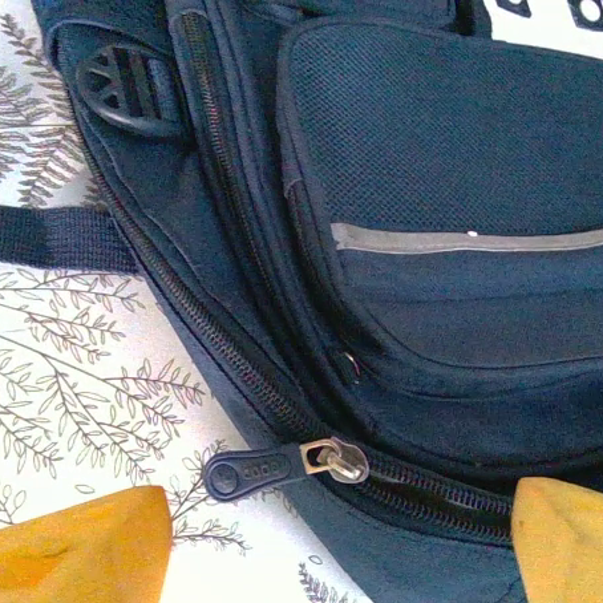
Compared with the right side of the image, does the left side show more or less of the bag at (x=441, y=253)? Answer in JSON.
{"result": "less"}

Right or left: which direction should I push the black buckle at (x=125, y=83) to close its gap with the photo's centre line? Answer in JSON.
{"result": "right"}

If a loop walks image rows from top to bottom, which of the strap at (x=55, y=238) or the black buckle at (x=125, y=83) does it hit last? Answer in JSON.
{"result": "the strap"}

